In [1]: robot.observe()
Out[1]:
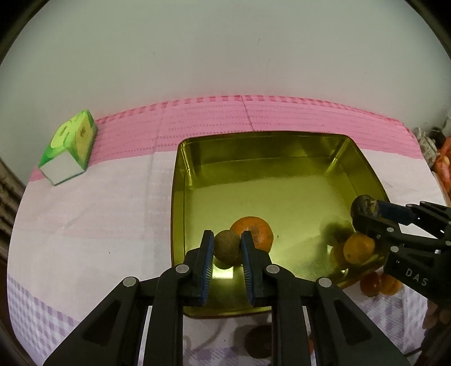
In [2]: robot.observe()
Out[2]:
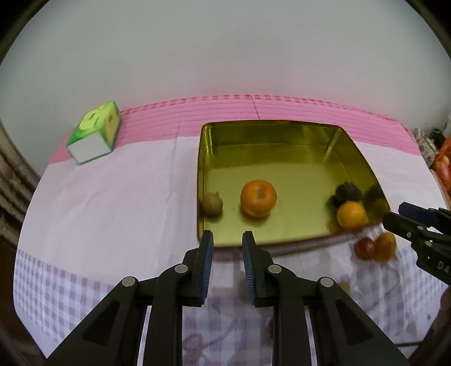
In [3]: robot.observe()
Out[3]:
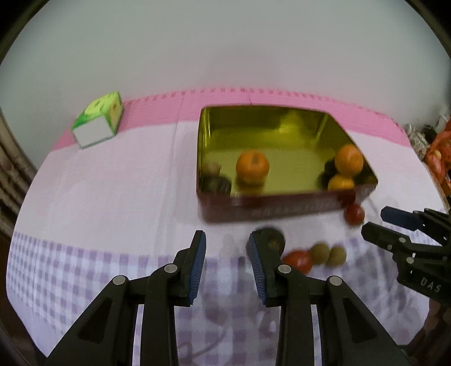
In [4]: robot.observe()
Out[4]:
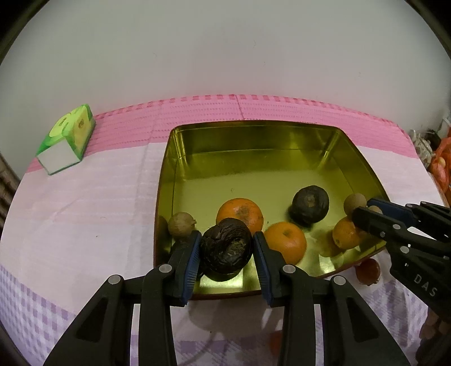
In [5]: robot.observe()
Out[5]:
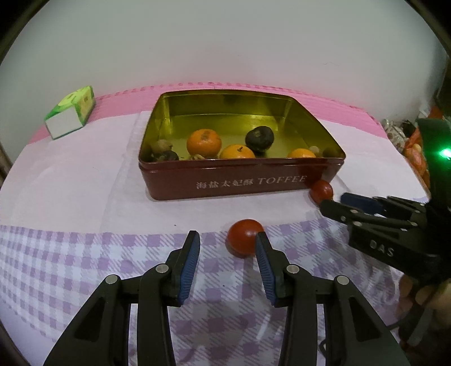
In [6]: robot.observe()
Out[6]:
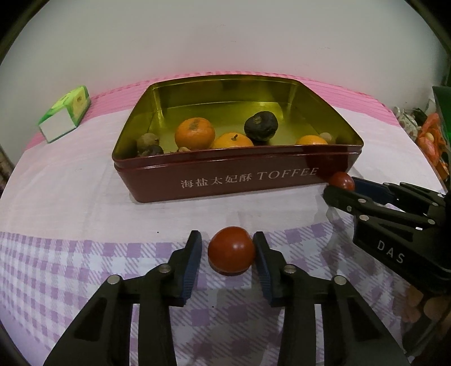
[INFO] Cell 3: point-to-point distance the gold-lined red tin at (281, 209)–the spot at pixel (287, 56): 15.6 inches
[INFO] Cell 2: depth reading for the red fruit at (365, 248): 5.9 inches
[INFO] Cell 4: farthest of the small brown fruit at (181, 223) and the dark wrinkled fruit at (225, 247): the small brown fruit
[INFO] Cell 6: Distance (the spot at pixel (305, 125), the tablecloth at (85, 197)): 11.9 inches
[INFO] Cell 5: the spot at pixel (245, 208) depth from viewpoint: 6.9 inches
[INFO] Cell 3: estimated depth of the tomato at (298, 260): 5.5 inches
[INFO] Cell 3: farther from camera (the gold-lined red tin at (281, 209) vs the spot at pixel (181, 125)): the spot at pixel (181, 125)
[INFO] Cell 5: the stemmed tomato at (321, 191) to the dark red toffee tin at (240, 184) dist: 3.7 inches
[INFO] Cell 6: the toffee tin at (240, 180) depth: 5.4 inches
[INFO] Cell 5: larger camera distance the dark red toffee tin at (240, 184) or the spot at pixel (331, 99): the spot at pixel (331, 99)
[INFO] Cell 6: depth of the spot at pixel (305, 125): 8.9 inches
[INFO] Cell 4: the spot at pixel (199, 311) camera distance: 4.7 inches
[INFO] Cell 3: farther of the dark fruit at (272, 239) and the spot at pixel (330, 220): the spot at pixel (330, 220)
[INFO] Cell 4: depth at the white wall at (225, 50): 10.1 inches
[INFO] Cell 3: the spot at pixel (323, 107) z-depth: 14.4 inches
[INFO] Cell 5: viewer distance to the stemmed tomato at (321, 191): 6.9 inches
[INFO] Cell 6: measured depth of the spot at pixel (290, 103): 10.0 inches
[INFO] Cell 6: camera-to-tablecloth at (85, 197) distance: 5.7 inches
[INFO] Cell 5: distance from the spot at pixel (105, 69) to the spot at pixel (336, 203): 22.1 inches
